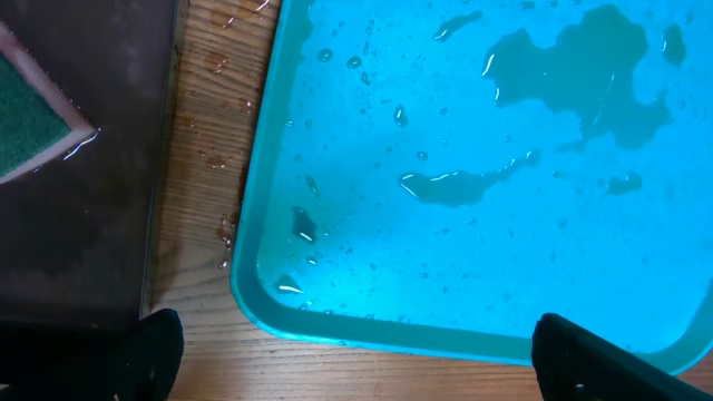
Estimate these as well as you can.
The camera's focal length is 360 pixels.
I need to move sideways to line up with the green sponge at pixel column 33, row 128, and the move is 15.2 centimetres to the left.
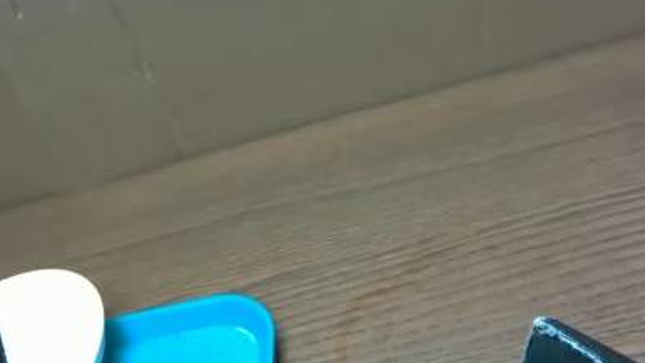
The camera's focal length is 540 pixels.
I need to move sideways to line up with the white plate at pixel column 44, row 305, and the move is 17.1 centimetres to the left.
